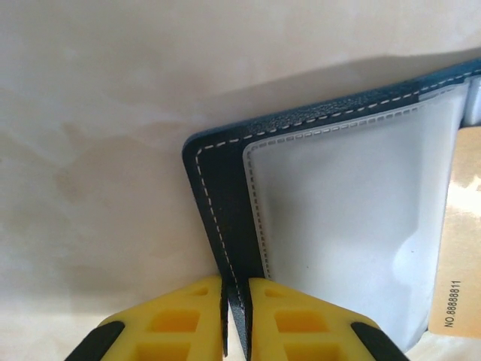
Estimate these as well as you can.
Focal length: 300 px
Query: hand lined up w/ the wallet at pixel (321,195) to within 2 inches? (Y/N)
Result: Y
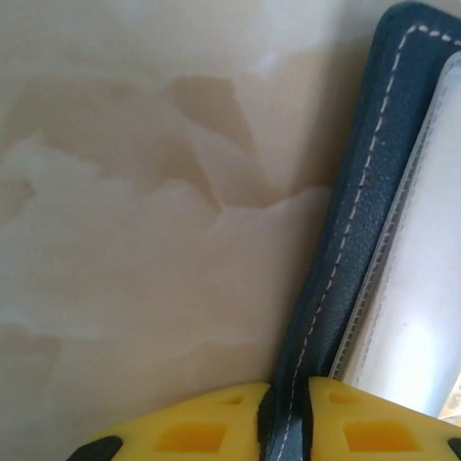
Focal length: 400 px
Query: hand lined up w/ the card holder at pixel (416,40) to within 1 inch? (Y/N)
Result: N
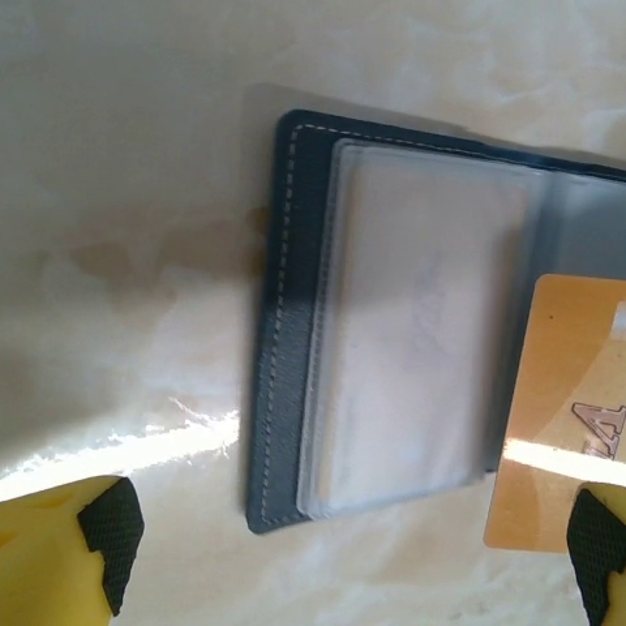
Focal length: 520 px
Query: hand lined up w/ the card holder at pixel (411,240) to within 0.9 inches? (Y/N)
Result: N
